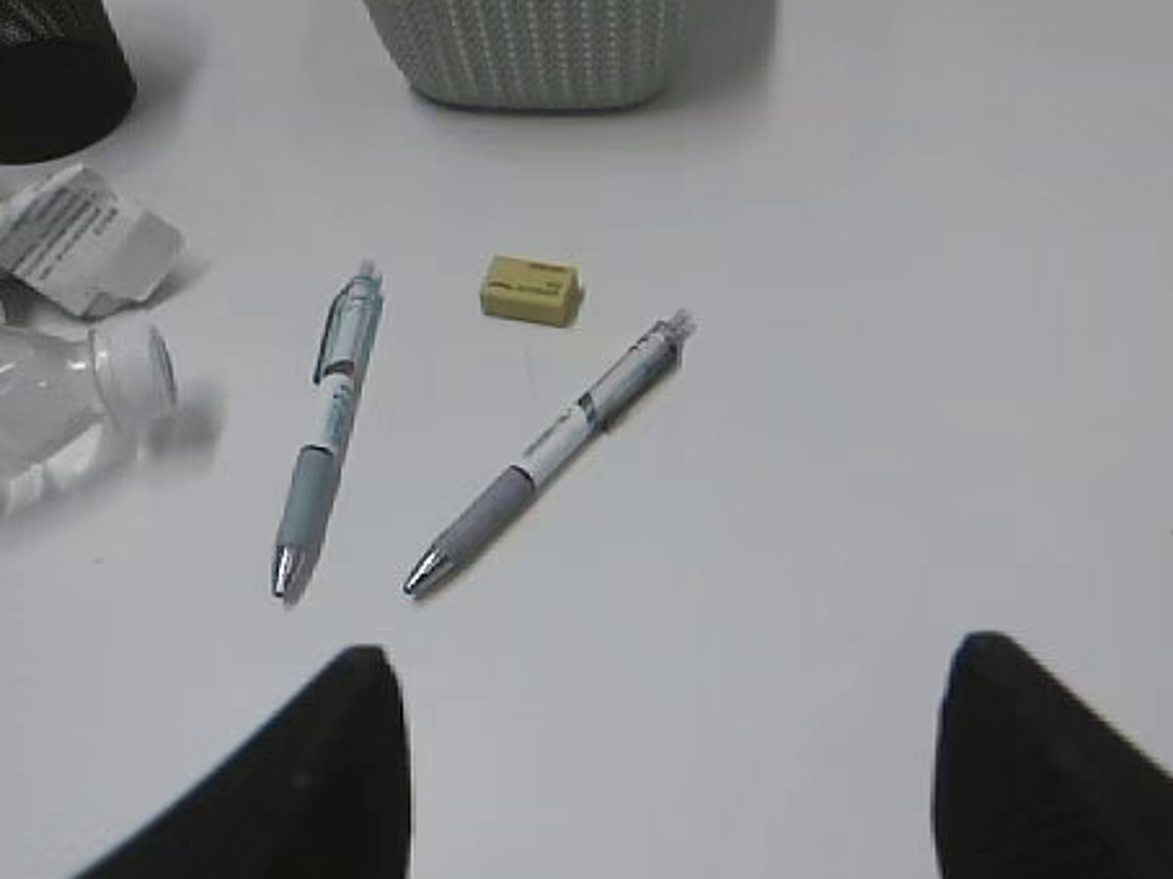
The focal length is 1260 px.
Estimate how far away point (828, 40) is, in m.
0.57
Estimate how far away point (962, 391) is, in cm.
44.2
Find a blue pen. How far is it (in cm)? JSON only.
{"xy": [355, 314], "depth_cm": 45.9}
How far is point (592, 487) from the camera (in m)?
0.42
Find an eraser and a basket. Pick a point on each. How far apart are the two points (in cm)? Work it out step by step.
Eraser: pixel (533, 290), depth ≈ 46.1 cm
Basket: pixel (505, 6), depth ≈ 49.0 cm
Difference in the image plane ≈ 11.4 cm
Depth difference = 49.0 − 46.1 = 2.9 cm
Straight-line distance = √(difference in the image plane² + depth difference²) = √(11.4² + 2.9²) = 11.8 cm
